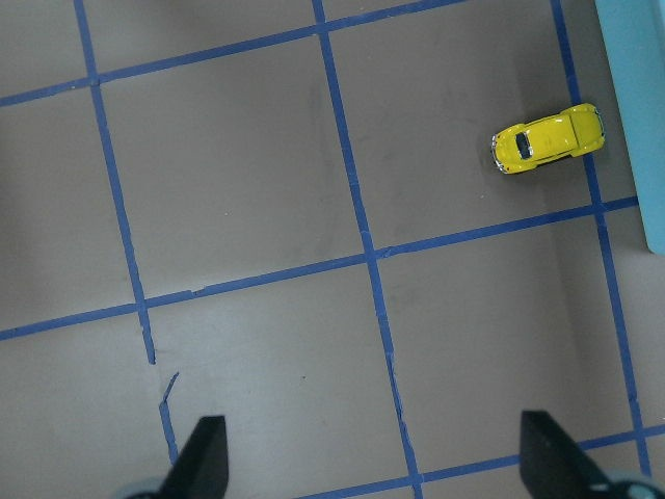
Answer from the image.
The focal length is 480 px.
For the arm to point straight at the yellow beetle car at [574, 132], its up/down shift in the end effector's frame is 0.141 meters up.
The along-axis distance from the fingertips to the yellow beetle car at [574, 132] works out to 0.310 meters.
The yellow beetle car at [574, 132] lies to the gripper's right.
